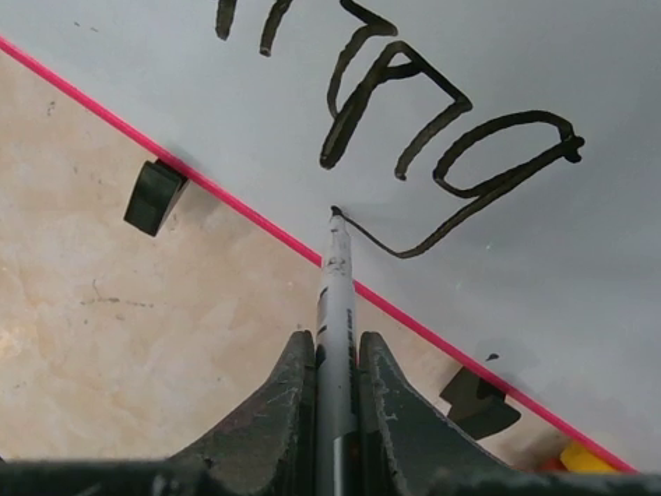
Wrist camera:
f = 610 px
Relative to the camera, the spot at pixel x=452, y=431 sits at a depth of 8.8 centimeters.
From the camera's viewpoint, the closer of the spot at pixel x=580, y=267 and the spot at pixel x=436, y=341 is the spot at pixel x=580, y=267.
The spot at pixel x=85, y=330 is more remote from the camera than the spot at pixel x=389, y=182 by 10.3 centimeters.
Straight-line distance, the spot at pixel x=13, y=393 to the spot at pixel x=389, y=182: 21.3 centimeters.
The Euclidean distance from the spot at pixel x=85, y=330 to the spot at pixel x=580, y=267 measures 20.9 centimeters.
